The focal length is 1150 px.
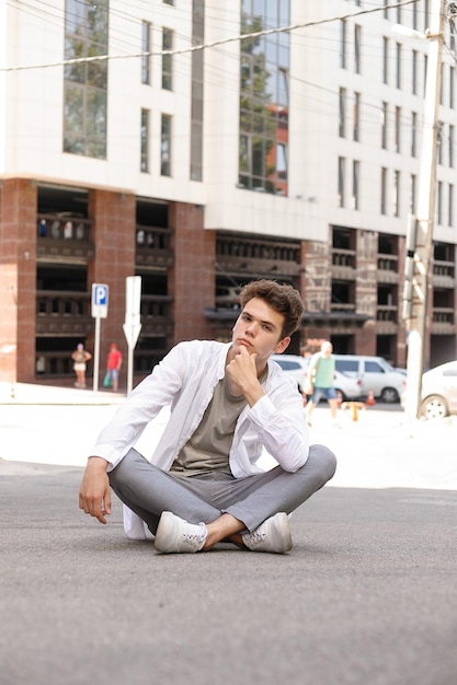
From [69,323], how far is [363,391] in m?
10.8

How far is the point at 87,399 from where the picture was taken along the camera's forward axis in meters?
34.0

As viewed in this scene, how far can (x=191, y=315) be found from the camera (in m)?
45.8

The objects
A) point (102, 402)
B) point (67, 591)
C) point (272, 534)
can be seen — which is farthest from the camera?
point (102, 402)

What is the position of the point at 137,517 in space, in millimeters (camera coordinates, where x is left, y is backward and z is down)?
(454, -5754, 873)

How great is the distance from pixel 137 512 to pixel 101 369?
37.0 metres

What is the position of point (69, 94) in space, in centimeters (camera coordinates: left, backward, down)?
(538, -3900, -840)

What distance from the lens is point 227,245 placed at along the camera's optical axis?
48.6m

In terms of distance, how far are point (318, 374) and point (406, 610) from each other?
2046cm

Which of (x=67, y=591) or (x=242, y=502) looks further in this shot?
(x=242, y=502)

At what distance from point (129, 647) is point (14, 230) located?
122 feet

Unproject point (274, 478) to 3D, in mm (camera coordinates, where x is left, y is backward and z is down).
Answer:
(-222, -5547, 657)

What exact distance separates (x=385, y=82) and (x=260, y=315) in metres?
52.5

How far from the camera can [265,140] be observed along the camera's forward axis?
155 feet

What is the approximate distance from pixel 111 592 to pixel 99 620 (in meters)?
0.53

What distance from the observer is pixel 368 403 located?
37625 millimetres

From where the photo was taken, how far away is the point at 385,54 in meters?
55.9

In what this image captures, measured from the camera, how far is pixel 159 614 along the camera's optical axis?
130 inches

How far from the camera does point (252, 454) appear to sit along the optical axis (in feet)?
18.9

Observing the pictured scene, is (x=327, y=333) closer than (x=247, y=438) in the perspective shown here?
No

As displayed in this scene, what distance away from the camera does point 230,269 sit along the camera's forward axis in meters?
47.9

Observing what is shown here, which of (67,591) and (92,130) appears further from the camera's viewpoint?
(92,130)

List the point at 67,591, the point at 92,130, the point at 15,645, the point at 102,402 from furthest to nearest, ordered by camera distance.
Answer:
the point at 92,130
the point at 102,402
the point at 67,591
the point at 15,645
